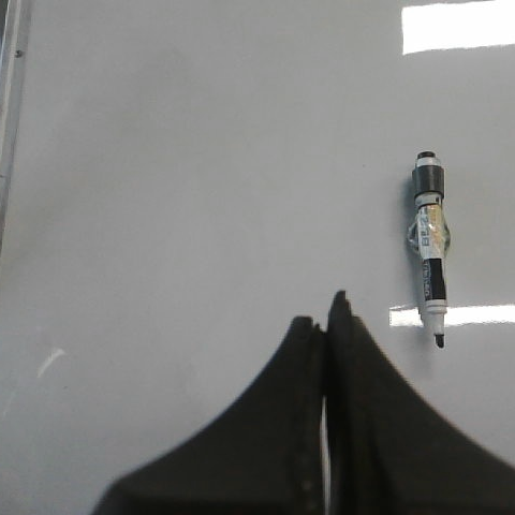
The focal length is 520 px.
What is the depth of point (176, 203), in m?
0.404
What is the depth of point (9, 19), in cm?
44.5
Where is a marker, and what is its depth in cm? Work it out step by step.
Position in the image: (427, 174)
Edges: (427, 151), (433, 332)
Size in the image = √((433 − 427)² + (332 − 151)²) = 181 px
Physical size ≈ 12.8 cm
Depth = focal length × physical size / size in the image = 520 × 12.8 / 181 = 36.8 cm
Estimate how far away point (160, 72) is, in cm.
43.4
